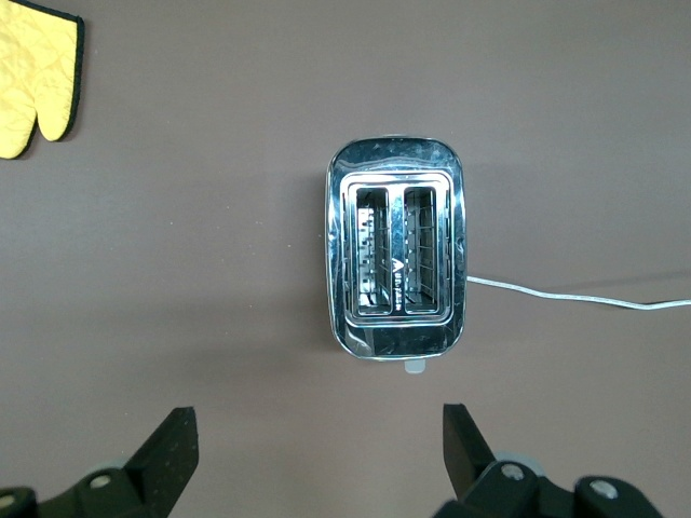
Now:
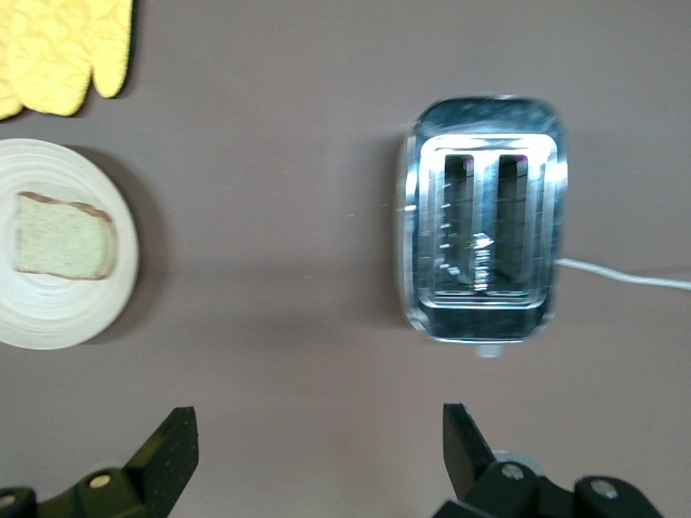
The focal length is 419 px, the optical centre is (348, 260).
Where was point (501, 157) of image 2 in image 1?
[409, 189]
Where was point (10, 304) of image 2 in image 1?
out of view
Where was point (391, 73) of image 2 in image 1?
[321, 116]
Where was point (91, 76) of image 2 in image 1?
[35, 120]
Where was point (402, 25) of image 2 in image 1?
[329, 73]
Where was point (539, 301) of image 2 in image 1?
[449, 317]
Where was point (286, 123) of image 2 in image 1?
[226, 162]
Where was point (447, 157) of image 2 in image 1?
[359, 190]
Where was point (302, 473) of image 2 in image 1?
[252, 501]
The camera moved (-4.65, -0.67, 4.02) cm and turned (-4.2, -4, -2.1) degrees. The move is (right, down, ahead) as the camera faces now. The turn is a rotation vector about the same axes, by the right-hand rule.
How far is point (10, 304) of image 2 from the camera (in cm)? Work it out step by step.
Match in image 1: out of view, so can't triangulate
Estimated depth ≈ 61.9 cm
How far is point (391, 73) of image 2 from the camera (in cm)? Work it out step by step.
Match in image 1: (321, 116)
Lens distortion: small
Without the rotation = (321, 116) rotated by (4.2, 4, 2.1) degrees = (356, 81)
Disparity in x = 356 − 391 = -35 px
Pixels from centre = 356 − 348 = 8 px
Depth = (focal length × move right − pixels from centre × move ahead) ÷ disparity = (419 × (-4.65) − 8 × 4.02) ÷ (-35) = (-1948.35 − 32.16) ÷ (-35) = -1980.51 ÷ (-35) = 56.6 cm
